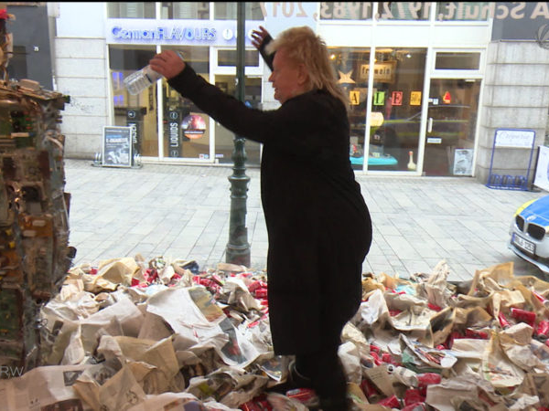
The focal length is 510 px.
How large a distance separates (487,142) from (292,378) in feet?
24.3

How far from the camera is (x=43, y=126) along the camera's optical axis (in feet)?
6.25

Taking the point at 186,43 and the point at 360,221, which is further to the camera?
the point at 186,43

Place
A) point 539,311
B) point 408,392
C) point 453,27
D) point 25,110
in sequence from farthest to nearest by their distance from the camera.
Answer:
point 453,27, point 539,311, point 408,392, point 25,110

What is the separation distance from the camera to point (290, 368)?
7.49ft

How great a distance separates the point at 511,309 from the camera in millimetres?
3439

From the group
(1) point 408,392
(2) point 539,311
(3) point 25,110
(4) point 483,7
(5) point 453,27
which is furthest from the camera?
(5) point 453,27

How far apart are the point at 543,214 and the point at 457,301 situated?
1.80 metres

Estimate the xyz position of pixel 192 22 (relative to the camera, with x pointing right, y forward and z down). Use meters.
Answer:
(-1.26, 7.76, -2.82)

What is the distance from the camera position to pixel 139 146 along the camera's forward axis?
917cm

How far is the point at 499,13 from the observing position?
2.85 m

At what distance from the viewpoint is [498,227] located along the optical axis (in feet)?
20.2

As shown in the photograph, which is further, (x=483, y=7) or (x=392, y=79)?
(x=392, y=79)

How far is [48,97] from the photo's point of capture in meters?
1.89

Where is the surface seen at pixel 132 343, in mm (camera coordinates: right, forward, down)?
(-673, 2371, 655)

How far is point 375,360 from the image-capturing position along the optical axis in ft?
9.07

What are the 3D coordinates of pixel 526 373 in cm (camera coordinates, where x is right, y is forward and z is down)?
(128, 267, 85)

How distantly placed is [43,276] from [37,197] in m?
0.32

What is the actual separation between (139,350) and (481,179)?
741 cm

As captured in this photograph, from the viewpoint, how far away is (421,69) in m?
8.59

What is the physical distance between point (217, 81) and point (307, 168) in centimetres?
691

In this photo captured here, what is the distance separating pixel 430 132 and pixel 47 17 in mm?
6411
